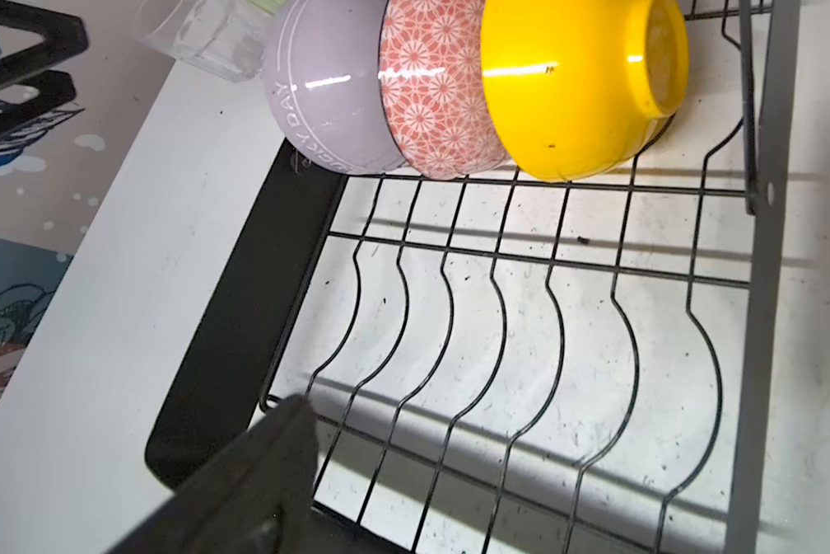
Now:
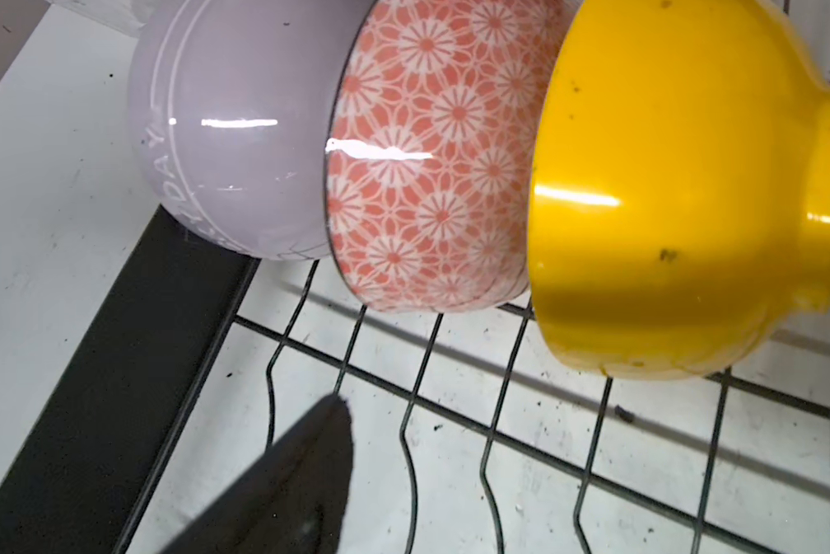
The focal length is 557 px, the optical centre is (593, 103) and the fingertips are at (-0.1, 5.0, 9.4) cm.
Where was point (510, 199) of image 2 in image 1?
[479, 76]
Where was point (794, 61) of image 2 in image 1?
out of view
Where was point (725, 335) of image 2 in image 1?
[601, 128]
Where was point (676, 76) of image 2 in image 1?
out of view
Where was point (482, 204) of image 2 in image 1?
[464, 79]
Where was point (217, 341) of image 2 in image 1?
[319, 248]
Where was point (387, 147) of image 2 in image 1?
[409, 52]
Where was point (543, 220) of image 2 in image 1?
[488, 71]
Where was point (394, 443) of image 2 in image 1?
[437, 282]
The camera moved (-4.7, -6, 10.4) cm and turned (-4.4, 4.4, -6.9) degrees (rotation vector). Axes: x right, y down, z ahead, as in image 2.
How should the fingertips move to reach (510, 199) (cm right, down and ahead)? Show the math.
Same point in image 1: (479, 76)
Lens distortion: small
With the camera's turn undone = (479, 76) rotated by (4.4, -4.4, 6.9) degrees = (439, 16)
Shift in y = 16 - 199 = -183 px
Pixels from centre = 16 - 103 = -87 px
Depth = (focal length * move down - pixels from centre * move ahead) / shift = (557 * (-6) - (-87) * 10.4) / (-183) = (-3342 - (-904.8)) / (-183) = -2437.2 / (-183) = 13.3 cm
Right of the camera ~ -2.0 cm
Down from the camera ~ 2.1 cm
From the fingertips = (right, down, depth) - fingertips = (-2.0, 2.1, 13.3) - (-0.1, 5.0, 9.4) = (-1.9, -2.9, 3.9) cm
Between the fingers? no
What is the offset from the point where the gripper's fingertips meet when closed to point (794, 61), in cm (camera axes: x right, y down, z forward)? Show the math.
Same point in image 1: out of view, so can't triangulate
Depth by eye ~ 12.9 cm
Right of the camera = (x - centre x) * depth / focal length = (794 - 593) * 12.9 / 557 = 4.7 cm
Down from the camera = (y - centre y) * depth / focal length = (61 - 103) * 12.9 / 557 = -1.0 cm
From the fingertips = (right, down, depth) - fingertips = (4.7, -1.0, 12.9) - (-0.1, 5.0, 9.4) = (4.8, -6.0, 3.5) cm
Between the fingers? no
